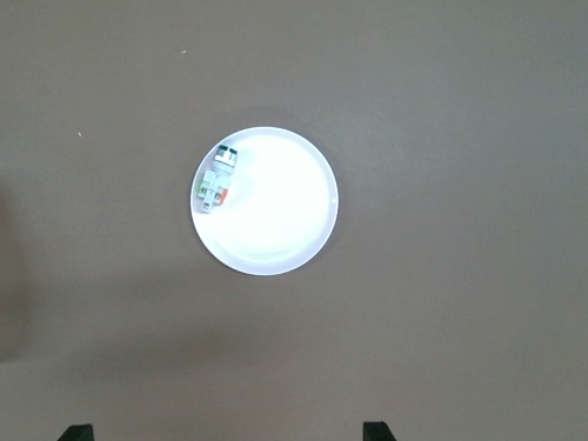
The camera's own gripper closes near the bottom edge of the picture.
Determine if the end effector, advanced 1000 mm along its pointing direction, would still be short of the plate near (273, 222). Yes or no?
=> No.
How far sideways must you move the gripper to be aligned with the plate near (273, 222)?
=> Right by 0.033 m.
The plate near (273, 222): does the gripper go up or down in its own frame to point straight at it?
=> Up.
